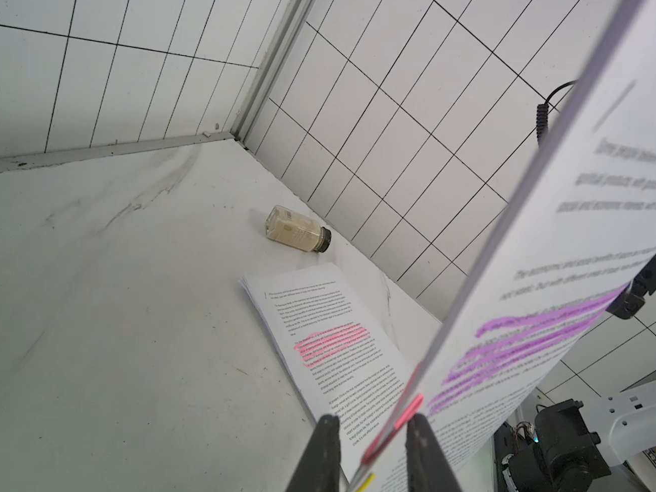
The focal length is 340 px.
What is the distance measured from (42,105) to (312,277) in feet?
1.289

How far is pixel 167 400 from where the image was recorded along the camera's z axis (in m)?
0.334

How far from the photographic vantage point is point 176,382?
1.141 feet

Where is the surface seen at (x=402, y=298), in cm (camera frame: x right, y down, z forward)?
(15.7, 10.1, 68.6)

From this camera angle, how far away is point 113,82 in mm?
476

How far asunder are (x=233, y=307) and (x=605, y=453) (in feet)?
1.622

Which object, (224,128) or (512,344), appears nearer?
(512,344)

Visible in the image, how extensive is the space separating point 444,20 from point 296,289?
51.3 centimetres

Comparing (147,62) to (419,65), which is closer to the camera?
(147,62)

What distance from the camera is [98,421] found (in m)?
0.298

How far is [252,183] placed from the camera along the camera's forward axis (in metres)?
0.667

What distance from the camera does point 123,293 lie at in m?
0.381

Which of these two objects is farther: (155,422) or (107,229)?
(107,229)

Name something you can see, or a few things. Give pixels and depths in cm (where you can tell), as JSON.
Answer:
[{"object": "small bottle", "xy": [299, 228], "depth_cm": 57.6}, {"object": "yellow paperclip", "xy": [360, 488]}, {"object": "pink paperclip", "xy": [411, 408], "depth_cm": 9.1}]

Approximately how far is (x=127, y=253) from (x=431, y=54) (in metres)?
0.573

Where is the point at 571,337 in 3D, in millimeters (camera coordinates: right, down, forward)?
(114, 40, 148)

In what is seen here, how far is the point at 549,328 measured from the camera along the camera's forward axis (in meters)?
0.118

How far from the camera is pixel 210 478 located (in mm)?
309
